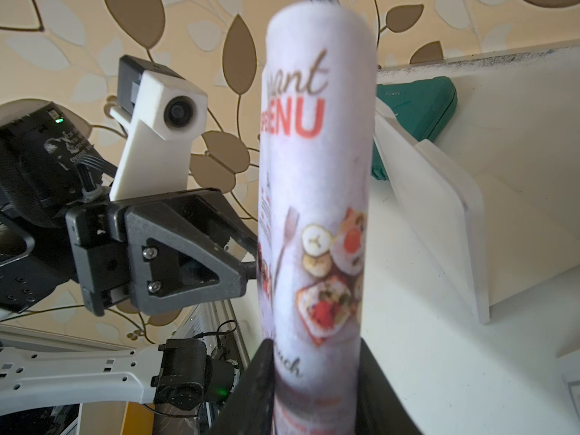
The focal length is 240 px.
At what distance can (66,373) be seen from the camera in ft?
1.18

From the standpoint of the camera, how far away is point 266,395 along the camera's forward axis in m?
0.07

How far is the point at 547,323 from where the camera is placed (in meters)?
0.22

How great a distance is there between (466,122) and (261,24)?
497mm

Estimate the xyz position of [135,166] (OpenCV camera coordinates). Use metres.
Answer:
(-0.102, -0.032, 0.171)

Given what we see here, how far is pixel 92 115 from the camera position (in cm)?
52.0

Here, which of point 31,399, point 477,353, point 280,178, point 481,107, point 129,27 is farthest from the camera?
point 129,27

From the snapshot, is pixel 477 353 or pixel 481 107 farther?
pixel 481 107

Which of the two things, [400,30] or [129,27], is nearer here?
[129,27]

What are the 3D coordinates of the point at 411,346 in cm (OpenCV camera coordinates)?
(15.6, 15.3, 30.0)

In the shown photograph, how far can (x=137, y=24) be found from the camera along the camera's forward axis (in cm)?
49.4

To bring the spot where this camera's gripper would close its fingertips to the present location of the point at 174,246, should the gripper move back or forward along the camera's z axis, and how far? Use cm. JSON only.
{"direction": "forward", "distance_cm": 6.0}

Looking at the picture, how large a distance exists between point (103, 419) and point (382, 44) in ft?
3.41

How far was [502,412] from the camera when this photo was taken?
22.0cm

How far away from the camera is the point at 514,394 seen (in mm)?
219

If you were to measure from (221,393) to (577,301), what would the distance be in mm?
520

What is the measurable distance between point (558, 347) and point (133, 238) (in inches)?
14.52

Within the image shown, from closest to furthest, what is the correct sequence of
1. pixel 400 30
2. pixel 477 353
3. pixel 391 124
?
1. pixel 391 124
2. pixel 477 353
3. pixel 400 30

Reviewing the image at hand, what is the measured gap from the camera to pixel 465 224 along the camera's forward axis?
147 millimetres

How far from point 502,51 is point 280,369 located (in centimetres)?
61.3

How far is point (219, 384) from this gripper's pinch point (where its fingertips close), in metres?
0.45

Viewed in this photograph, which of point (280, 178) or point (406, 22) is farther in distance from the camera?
point (406, 22)

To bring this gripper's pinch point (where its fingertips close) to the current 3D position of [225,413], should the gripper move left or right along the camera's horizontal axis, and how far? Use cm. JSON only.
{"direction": "left", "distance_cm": 2.5}

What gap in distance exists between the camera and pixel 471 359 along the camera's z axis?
253 millimetres

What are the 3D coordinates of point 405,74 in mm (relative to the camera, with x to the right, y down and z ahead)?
(279, -321, 558)

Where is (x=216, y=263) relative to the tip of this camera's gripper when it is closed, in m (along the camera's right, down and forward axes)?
(-0.052, -0.023, 0.056)

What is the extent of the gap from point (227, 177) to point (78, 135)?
0.48 m
